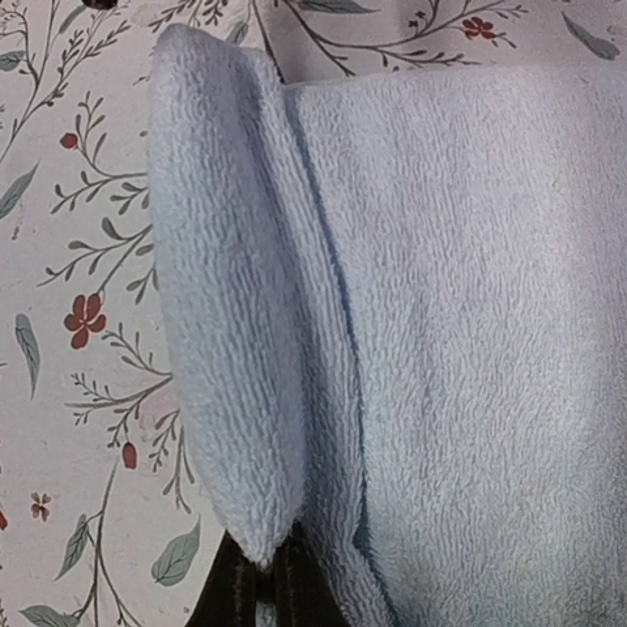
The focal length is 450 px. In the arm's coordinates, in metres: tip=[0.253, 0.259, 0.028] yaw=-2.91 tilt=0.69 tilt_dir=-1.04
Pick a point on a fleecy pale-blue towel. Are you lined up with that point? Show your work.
Fleecy pale-blue towel: at (417, 267)
Going straight down, the gripper lands at: (266, 538)
Offset right in the image ≈ 0.039 m
Offset up in the image ≈ 0.064 m
Image right, in the arm's axes = (cos(yaw), sin(yaw)) = (cos(-2.91), sin(-2.91)) = (-0.973, -0.230)
Image up, in the arm's axes = (-sin(yaw), cos(yaw)) = (0.230, -0.973)
Move = offset right · image right + offset up · image up = 0.039 · (-0.973, -0.230) + 0.064 · (0.230, -0.973) = (-0.023, -0.071) m
New position = tip + move = (0.253, 0.259) + (-0.023, -0.071) = (0.230, 0.188) m
Length of the move = √((-0.023)² + (-0.071)²) = 0.075 m
Lined up (within 0.02 m)? 0.075 ≥ 0.02, so no
